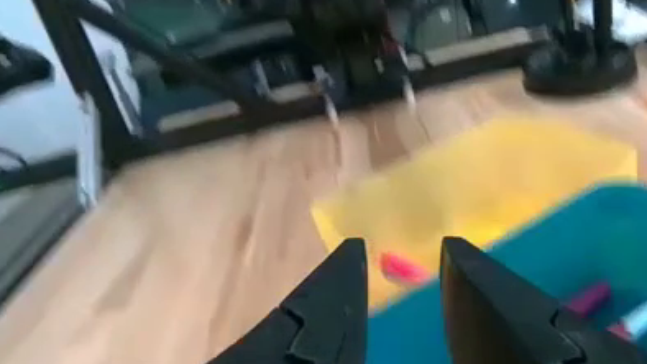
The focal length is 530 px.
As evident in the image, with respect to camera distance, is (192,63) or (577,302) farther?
(192,63)

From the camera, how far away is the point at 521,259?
284 millimetres

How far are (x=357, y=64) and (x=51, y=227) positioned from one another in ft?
1.37

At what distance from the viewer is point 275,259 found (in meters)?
0.43

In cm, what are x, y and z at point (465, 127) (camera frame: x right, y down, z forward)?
(15.6, -6.0, 57.7)

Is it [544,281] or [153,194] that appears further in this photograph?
[153,194]

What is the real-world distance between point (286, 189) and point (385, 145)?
0.402 ft

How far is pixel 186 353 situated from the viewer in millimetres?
354

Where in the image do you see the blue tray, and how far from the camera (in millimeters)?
(595, 282), 309 millimeters

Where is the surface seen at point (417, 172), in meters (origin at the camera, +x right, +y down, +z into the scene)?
(0.070, -0.007, 0.394)

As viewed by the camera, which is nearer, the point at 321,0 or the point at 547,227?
the point at 547,227

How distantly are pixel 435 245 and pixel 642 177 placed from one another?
17.2cm

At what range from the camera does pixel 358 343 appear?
0.265 feet

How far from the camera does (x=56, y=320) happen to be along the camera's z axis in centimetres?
42.8

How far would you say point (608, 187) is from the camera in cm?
29.7

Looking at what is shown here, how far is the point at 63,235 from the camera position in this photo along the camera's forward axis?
0.58 m

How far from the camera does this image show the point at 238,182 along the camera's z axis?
59.4 cm

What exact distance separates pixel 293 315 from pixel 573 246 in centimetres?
26.8
